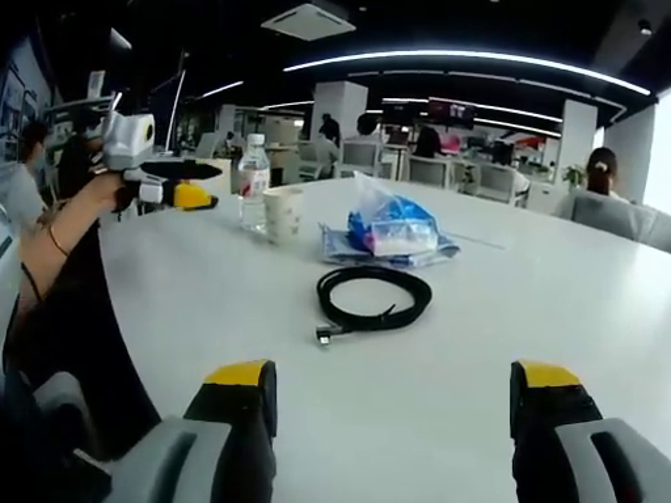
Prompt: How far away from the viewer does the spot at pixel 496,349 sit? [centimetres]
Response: 22.7 cm

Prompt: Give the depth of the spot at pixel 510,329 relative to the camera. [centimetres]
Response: 25.2 cm

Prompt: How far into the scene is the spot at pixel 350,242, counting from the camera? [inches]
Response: 17.4 in

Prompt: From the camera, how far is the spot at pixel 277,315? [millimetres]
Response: 284 mm

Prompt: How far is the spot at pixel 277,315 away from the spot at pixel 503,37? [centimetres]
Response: 454.4 cm

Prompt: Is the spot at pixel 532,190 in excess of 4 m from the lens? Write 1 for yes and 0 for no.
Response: 0

